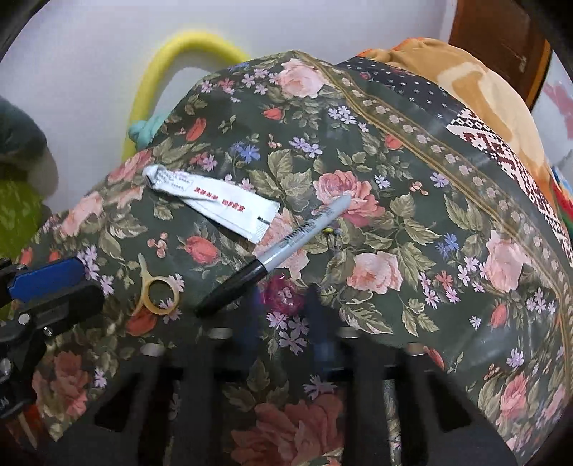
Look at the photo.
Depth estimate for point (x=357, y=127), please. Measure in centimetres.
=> It's 19.2 centimetres away.
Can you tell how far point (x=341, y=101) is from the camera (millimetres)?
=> 193 millimetres from the camera.
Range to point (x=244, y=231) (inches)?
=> It's about 5.0 inches away.
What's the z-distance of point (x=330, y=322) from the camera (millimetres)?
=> Roughly 85 millimetres from the viewpoint.
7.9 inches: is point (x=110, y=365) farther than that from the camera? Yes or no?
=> No.
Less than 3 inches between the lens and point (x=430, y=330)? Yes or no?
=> No.
